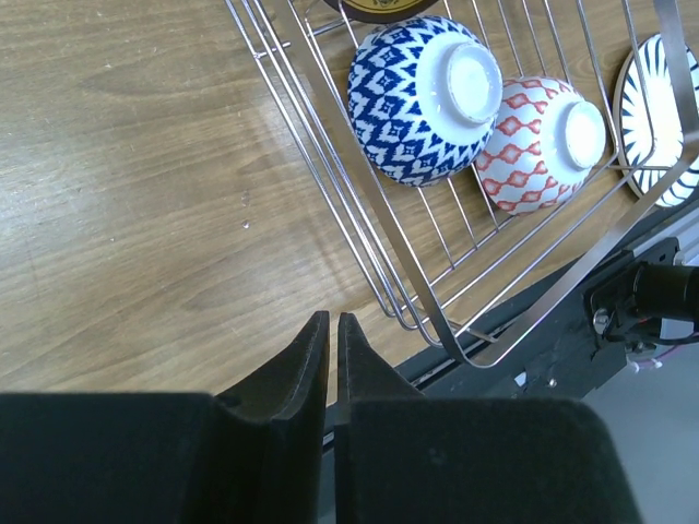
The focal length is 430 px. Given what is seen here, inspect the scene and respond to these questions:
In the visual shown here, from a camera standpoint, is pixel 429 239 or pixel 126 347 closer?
pixel 126 347

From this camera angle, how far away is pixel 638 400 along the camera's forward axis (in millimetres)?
534

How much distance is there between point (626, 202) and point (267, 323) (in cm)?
44.9

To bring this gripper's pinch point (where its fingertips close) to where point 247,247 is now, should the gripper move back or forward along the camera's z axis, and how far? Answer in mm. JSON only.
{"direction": "forward", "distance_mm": 133}

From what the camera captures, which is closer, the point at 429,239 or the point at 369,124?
the point at 369,124

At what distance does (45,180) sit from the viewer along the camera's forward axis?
0.226 m

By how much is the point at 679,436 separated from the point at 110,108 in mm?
760

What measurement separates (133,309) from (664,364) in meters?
0.631

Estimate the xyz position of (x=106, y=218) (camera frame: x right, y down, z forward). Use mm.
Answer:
(-140, -27, 241)

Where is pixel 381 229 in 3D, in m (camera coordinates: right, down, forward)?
(0.023, -0.029, 0.332)

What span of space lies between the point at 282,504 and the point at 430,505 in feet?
0.132

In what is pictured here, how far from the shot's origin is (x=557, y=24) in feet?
1.387

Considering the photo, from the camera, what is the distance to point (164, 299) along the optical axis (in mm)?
259

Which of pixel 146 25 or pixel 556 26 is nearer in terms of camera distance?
pixel 146 25

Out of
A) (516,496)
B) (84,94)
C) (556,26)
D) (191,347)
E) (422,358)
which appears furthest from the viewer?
(556,26)

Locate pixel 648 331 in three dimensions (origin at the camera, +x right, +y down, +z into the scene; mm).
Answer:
(365, 79, 522)

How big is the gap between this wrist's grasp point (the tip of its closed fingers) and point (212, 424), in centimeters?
11.5

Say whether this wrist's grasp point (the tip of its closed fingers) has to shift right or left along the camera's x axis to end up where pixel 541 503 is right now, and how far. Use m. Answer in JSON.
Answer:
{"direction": "right", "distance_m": 0.019}

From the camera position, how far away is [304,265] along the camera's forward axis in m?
0.303

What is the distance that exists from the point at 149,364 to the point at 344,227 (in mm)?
158

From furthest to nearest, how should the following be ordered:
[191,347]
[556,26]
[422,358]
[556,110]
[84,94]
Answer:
1. [556,26]
2. [422,358]
3. [556,110]
4. [191,347]
5. [84,94]

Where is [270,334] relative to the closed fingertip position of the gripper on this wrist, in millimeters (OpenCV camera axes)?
(-50, 28, 144)

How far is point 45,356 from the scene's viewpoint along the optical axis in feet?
0.755

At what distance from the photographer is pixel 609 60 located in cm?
46.8

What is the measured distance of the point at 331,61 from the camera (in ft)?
0.998

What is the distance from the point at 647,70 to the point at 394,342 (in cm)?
44.7

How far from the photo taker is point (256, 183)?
0.283 m
